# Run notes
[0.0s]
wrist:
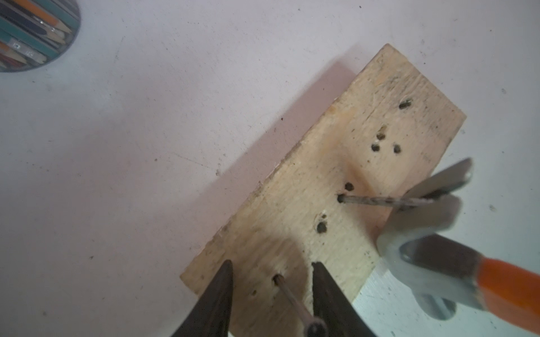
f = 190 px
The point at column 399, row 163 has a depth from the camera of 119 mm.
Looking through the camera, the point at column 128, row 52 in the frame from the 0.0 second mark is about 149 mm away.
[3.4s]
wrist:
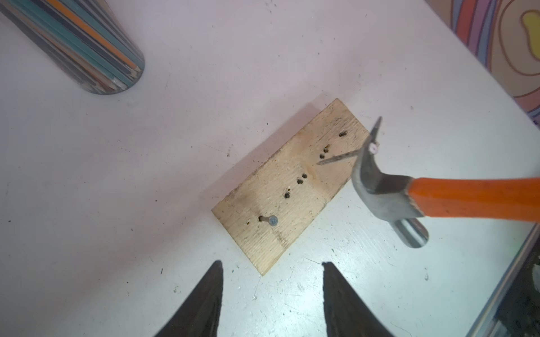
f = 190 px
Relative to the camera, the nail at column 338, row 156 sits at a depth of 224 mm.
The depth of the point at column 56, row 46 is 176 mm.
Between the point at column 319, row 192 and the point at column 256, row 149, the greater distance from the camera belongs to the point at column 256, row 149.
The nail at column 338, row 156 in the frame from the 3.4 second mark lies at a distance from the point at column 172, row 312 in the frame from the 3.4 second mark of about 239 mm.
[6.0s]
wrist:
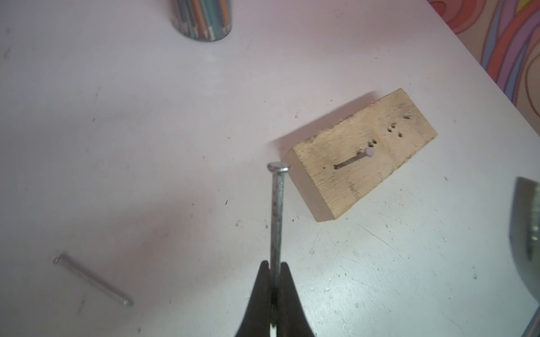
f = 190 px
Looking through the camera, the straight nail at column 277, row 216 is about 68 mm away.
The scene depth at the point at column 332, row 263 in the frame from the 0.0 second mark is 101 mm.
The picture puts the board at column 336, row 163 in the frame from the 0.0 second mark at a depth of 110 mm.
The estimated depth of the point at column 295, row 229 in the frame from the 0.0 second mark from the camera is 101 mm.
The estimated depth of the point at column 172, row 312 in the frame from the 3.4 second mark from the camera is 193 mm.
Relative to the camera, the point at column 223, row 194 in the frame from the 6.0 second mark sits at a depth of 199 mm.
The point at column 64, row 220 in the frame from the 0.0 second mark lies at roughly 123 mm from the camera.
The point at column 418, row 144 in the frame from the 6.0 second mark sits 238 mm from the camera.
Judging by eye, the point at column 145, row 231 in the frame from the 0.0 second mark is 128 mm from the camera.
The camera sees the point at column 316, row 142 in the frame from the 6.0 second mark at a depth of 202 mm.
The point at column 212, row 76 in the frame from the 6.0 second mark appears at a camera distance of 244 mm.
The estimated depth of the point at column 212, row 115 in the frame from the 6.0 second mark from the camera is 226 mm.
